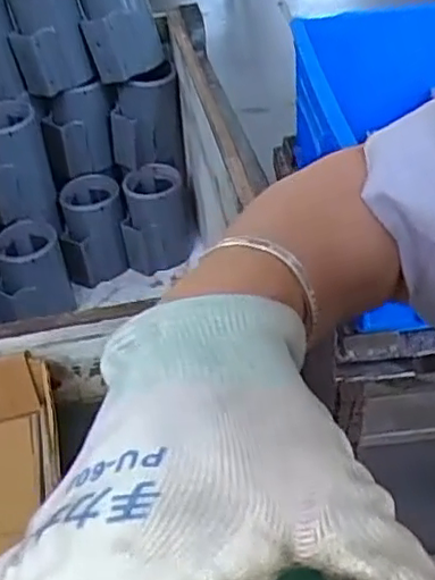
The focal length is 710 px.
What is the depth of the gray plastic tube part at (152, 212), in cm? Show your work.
Endpoints: (157, 163), (157, 272)
Actual span ≈ 15.4 cm
Span in the image = 272 − 163 = 109 px
Distance from the camera = focal length × actual span / span in the image = 710 × 15.4 / 109 = 100.3 cm
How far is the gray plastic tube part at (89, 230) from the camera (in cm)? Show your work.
Endpoints: (89, 174), (96, 286)
Actual span ≈ 15.7 cm
Span in the image = √((96 − 89)² + (286 − 174)²) = 112 px
Distance from the camera = focal length × actual span / span in the image = 710 × 15.7 / 112 = 99.5 cm
